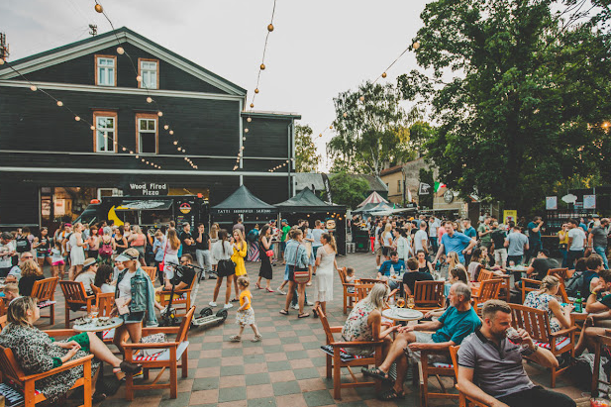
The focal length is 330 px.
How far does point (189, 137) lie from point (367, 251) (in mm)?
10939

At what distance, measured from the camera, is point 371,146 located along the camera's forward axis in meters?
33.2

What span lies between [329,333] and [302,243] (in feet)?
10.5

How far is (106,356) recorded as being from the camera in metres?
3.75

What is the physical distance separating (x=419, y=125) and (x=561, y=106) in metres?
15.7

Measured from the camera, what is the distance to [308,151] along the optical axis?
42.2 metres

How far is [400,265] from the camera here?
7.32 meters

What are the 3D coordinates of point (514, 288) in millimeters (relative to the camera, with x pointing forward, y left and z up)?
(6772, -4294, -1753)

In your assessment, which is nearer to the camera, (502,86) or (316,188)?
(502,86)

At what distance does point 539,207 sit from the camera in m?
22.5

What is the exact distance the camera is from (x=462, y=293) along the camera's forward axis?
11.6 feet

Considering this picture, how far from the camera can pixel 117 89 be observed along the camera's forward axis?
52.7 ft

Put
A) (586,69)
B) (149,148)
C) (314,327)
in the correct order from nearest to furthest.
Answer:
(314,327), (586,69), (149,148)

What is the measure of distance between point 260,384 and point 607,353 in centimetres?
403

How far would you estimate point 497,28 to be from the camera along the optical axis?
1478 cm

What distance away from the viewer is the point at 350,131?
33.2 metres

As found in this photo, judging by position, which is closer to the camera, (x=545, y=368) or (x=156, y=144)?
(x=545, y=368)

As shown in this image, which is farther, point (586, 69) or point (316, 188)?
point (316, 188)

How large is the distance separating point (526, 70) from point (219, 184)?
51.0ft

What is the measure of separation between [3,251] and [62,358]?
22.5 ft

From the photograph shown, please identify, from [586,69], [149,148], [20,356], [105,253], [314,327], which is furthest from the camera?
[149,148]

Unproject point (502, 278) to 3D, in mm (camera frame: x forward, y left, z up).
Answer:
(6134, -3669, -1404)

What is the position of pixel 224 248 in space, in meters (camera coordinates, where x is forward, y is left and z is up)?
(6.97, 1.74, -0.95)
